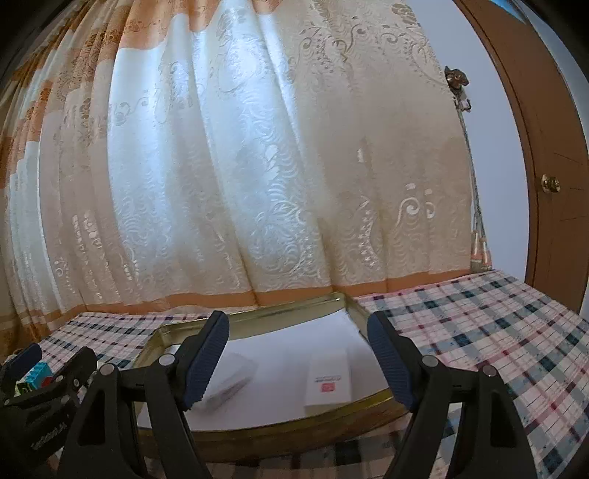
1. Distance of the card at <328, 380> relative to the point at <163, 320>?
Around 39.0 centimetres.
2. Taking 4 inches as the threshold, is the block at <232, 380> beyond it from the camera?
Yes.
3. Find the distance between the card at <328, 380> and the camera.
Around 18.3 centimetres.
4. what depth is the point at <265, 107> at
Around 31.1 centimetres.
